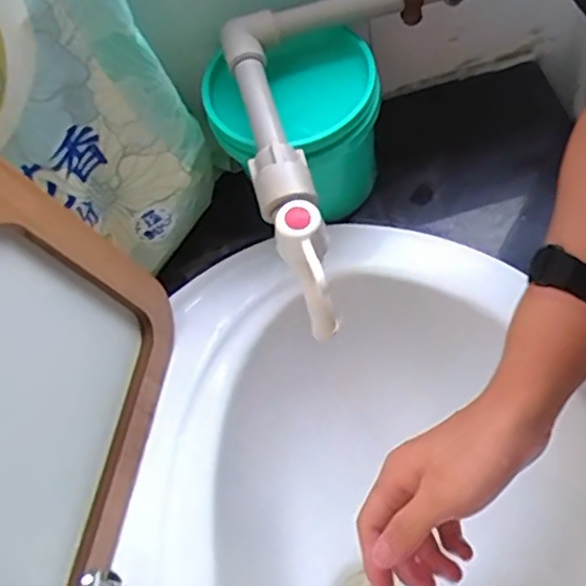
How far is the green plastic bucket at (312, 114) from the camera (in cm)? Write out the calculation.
Endpoints: (329, 26), (329, 221)
Real size ≈ 15.7 cm
Apparent size = 221 - 26 = 195 px
Focal length ≈ 660 px
Depth = focal length * real size / apparent size = 660 * 15.7 / 195 = 53.1 cm
